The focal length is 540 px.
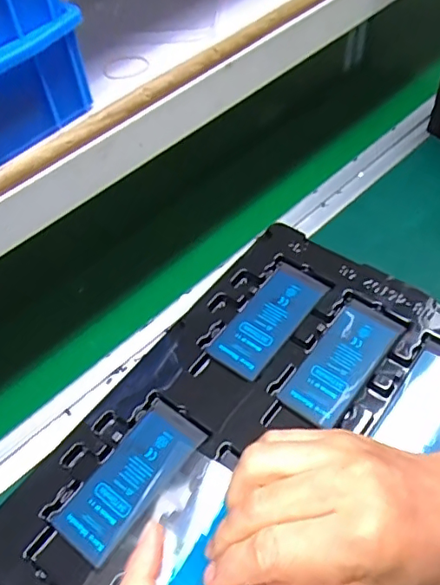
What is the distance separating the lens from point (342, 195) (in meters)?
0.629

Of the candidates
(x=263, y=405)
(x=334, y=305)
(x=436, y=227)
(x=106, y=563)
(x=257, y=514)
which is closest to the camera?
(x=257, y=514)

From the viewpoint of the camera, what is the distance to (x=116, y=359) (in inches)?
20.38

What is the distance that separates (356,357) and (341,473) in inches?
6.20

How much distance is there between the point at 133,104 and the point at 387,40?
1.722ft

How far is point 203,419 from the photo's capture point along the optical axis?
0.352 m

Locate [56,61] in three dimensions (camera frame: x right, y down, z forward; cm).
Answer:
(-9.7, -13.7, 31.9)

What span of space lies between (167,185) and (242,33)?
258 mm

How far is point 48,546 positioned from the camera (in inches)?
12.39

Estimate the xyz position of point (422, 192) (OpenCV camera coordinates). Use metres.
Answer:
(0.225, -0.111, 0.599)

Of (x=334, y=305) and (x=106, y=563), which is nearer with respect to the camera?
(x=106, y=563)

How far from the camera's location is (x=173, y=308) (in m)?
0.544

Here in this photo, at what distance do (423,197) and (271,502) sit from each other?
18.19 inches

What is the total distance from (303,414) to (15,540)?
19.3 centimetres

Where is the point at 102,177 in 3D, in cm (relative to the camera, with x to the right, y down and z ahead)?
(-14.4, -14.1, 65.9)

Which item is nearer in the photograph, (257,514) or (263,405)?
(257,514)

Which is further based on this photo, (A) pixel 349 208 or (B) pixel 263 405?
(A) pixel 349 208

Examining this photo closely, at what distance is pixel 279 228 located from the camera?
44.7cm

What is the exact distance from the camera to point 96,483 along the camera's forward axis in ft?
1.102

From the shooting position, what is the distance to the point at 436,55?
0.724 m

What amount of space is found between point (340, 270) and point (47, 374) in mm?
521

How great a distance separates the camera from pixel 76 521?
1.058 feet

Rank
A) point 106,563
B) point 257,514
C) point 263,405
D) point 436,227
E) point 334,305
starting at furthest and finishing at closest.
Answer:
1. point 436,227
2. point 334,305
3. point 263,405
4. point 106,563
5. point 257,514
